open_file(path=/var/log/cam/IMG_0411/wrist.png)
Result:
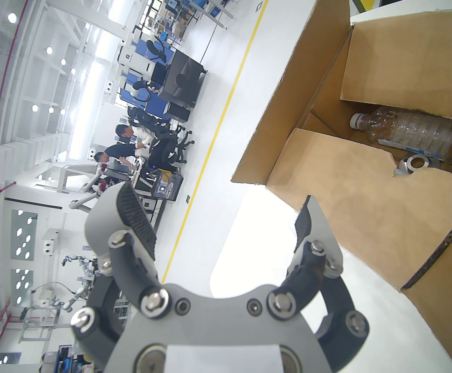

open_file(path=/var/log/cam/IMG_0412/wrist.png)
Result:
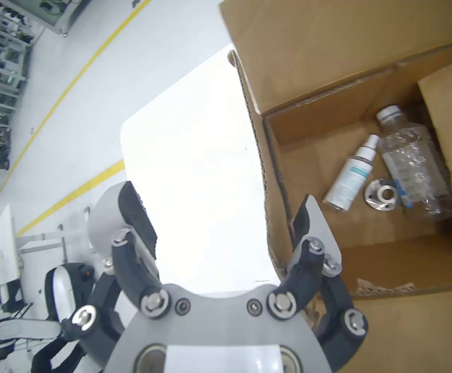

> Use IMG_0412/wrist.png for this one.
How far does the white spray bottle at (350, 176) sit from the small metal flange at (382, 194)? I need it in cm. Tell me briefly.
Looks like 7 centimeters.
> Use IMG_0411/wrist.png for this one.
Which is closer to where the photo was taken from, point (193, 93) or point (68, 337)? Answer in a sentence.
Point (193, 93) is closer to the camera.
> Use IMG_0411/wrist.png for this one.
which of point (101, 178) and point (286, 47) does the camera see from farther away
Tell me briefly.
Point (101, 178), I'd say.
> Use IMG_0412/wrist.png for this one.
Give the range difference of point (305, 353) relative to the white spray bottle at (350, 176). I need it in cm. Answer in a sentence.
That's about -23 centimeters.
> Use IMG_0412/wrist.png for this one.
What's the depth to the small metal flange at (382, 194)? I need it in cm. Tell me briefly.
Looks like 28 centimeters.
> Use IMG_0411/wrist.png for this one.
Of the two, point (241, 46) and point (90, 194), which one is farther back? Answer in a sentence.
My answer is point (90, 194).
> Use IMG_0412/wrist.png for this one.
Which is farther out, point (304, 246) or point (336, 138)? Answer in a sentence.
My answer is point (336, 138).
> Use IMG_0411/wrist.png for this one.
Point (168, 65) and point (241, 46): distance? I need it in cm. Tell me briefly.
Close to 165 centimeters.
